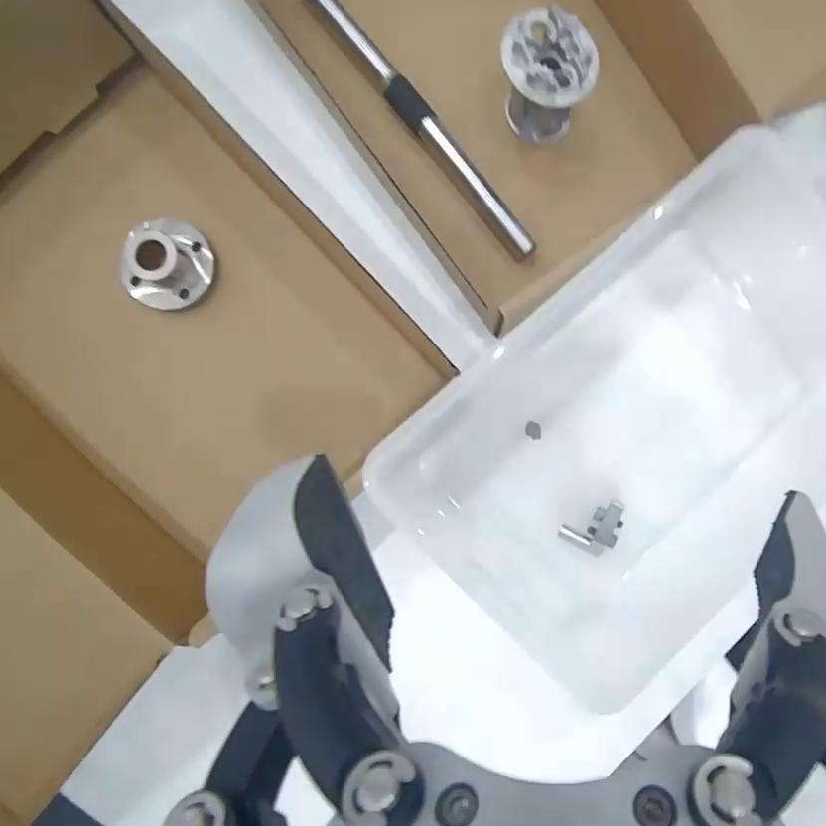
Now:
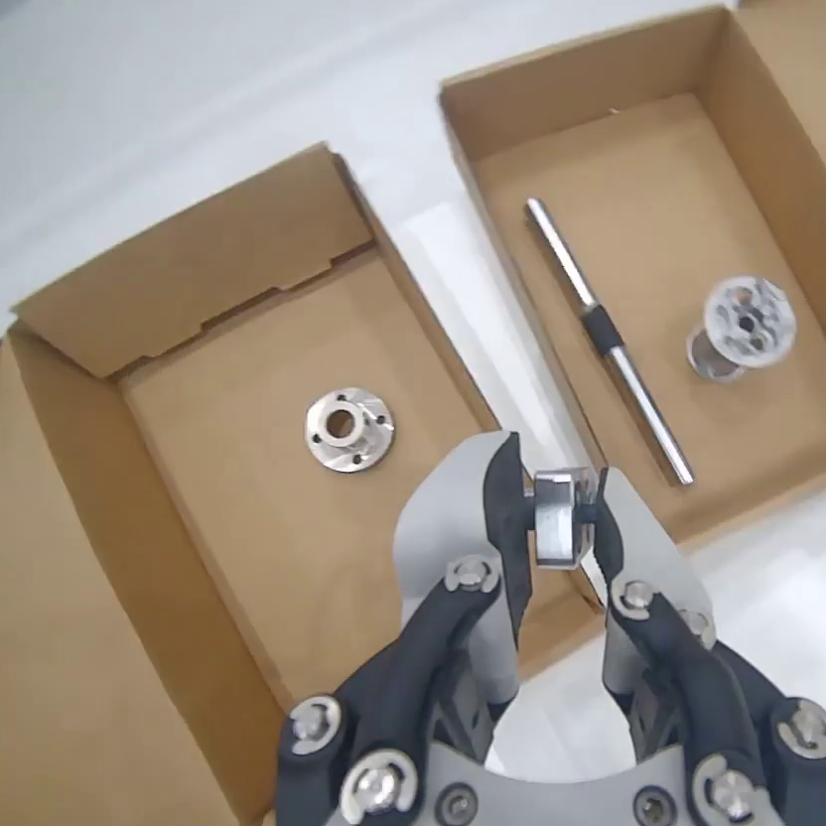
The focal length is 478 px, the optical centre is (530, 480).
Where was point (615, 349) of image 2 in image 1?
[425, 121]
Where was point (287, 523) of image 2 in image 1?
[136, 377]
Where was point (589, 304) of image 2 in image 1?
[387, 76]
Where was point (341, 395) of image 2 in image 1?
[145, 227]
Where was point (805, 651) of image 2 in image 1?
[669, 395]
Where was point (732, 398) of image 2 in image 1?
[563, 158]
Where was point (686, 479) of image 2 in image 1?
[526, 247]
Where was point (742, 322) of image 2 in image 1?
[544, 61]
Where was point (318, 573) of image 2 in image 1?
[184, 418]
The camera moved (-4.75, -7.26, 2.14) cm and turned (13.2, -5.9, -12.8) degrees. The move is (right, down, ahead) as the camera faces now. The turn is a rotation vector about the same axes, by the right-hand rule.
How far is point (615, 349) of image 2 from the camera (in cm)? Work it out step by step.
Same point in image 1: (425, 121)
Lens distortion: too large to triangulate
Depth: about 31.6 cm
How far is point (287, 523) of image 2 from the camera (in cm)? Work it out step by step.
Same point in image 1: (136, 377)
Lens distortion: too large to triangulate
Depth: about 30.2 cm
